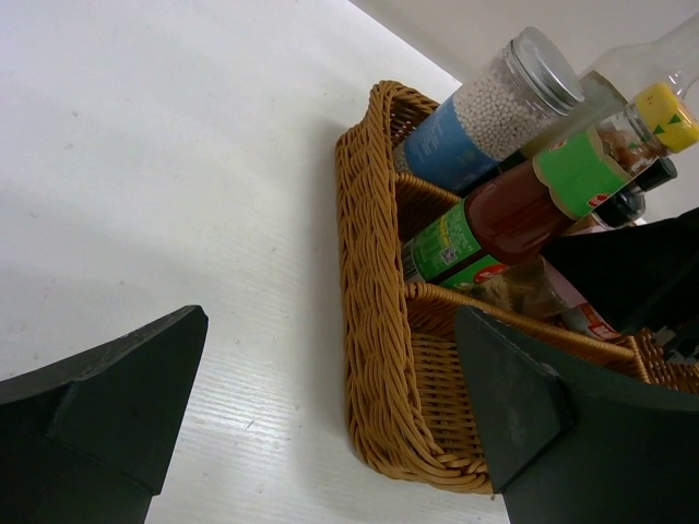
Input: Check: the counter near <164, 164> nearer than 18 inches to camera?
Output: Yes.
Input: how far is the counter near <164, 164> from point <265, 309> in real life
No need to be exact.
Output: distance from point <265, 309> to the counter near <164, 164> is roughly 4 inches
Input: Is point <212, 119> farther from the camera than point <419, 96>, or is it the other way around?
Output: Between point <212, 119> and point <419, 96>, the more distant from the lens is point <419, 96>.
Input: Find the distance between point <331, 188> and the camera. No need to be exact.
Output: By my estimate, point <331, 188> is 13 inches from the camera.
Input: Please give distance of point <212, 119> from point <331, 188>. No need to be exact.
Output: A straight line from point <212, 119> to point <331, 188> would be 4 inches long.
